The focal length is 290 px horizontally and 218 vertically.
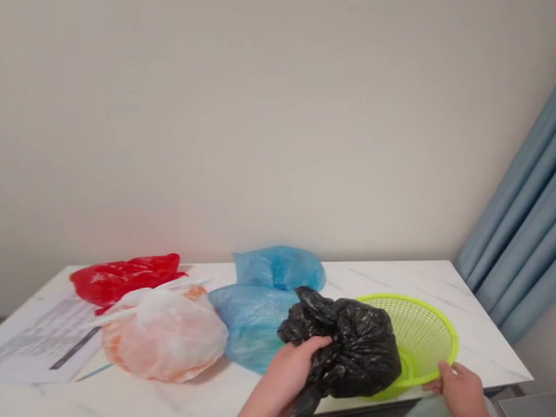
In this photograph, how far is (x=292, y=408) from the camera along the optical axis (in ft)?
0.82

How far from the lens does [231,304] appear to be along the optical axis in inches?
27.70

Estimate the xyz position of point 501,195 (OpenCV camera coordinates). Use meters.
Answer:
(0.607, -0.072, 0.701)

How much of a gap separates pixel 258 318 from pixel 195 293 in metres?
0.15

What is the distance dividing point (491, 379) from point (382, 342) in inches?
21.19

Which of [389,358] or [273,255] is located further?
[273,255]

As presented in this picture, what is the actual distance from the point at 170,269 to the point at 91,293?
168mm

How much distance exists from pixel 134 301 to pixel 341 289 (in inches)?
19.41

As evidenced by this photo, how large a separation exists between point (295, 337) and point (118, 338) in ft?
1.35

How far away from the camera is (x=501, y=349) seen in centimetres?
57.1

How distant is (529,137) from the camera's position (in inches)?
24.65

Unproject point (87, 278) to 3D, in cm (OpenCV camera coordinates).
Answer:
(-41.6, 23.0, 86.0)

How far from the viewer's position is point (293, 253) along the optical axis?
3.103 ft

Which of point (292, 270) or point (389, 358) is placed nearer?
point (389, 358)

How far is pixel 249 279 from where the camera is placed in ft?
2.83

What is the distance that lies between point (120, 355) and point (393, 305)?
0.52m

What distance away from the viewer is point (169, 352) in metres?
0.59

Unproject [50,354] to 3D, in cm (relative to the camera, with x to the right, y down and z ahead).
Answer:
(-47.4, 43.3, 79.3)

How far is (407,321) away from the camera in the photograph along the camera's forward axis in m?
0.57

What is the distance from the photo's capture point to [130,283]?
79.9 cm
